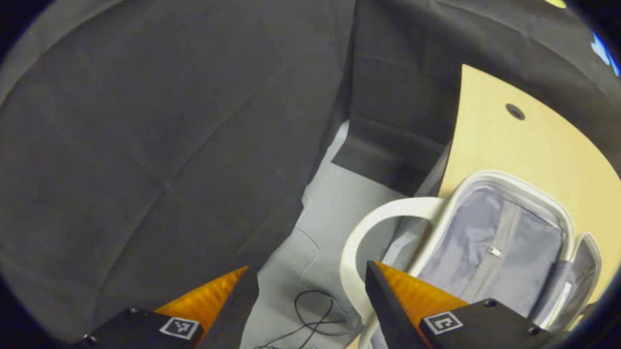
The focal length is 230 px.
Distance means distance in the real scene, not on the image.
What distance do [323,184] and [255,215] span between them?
58.5 centimetres

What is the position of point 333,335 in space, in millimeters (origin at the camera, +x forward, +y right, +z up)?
(763, 108, -824)

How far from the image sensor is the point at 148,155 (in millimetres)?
364

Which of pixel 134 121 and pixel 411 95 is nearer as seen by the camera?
pixel 134 121

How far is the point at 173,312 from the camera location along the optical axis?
7.1cm

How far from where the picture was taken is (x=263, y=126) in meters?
0.64

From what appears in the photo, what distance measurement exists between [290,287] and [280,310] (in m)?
0.14

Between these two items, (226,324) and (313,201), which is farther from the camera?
(313,201)

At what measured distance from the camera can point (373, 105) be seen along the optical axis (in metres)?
1.12

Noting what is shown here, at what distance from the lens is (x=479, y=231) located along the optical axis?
22.3cm

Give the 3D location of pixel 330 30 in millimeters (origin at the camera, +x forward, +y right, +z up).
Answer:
(669, 77, 604)

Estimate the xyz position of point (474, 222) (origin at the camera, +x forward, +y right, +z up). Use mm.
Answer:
(229, 213, -70)

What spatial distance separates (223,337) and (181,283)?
0.70m

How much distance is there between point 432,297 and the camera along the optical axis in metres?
0.09

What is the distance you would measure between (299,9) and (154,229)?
77.2 cm

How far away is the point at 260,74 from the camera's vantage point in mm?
526

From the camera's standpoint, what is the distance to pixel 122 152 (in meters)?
0.30

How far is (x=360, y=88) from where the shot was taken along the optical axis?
1079mm

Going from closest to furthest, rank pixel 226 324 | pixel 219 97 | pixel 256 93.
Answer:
pixel 226 324 < pixel 219 97 < pixel 256 93

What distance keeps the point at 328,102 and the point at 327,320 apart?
1.11 meters

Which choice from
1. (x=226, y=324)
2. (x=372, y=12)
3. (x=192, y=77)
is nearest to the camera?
(x=226, y=324)

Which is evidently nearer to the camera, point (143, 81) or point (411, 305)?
point (411, 305)

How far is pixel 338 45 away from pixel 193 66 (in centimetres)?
64.3
